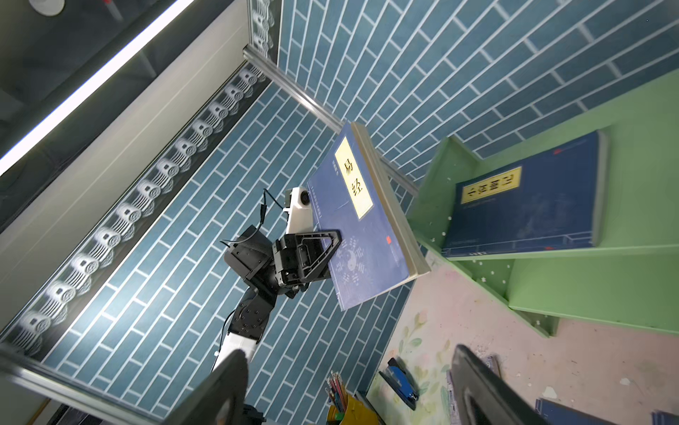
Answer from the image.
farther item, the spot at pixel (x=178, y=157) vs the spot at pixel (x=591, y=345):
The spot at pixel (x=178, y=157)
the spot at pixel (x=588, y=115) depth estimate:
29.6 centimeters
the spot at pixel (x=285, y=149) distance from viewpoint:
85.5 centimeters
